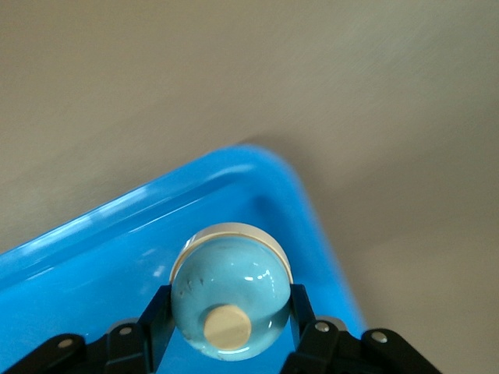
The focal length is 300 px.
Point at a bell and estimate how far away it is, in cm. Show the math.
Location: (228, 300)
Edges: (171, 291), (290, 291)
Size in pixels = 290 - 171 = 119 px
Actual size ≈ 5.4 cm
Depth = focal length · actual size / size in pixels = 300 · 5.4 / 119 = 13.6 cm
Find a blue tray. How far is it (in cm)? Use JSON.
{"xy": [93, 256], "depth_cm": 21.3}
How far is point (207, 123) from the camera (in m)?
0.196
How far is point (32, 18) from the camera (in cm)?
18.7
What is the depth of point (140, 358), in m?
0.090
